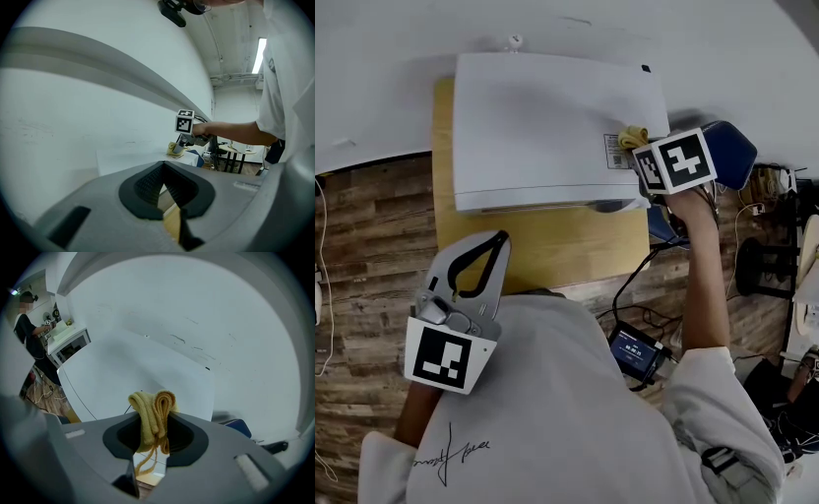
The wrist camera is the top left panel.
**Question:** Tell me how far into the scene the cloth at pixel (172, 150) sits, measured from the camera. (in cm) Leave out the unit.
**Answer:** 34.3

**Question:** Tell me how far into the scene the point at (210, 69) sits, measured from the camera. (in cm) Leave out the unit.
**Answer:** 198.0

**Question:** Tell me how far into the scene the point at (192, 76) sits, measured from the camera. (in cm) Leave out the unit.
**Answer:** 101.2

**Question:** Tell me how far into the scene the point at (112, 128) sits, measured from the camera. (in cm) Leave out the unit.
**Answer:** 46.5

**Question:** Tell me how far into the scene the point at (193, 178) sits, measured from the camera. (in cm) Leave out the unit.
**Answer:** 6.0

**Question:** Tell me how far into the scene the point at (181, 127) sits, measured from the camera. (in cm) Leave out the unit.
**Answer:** 26.1

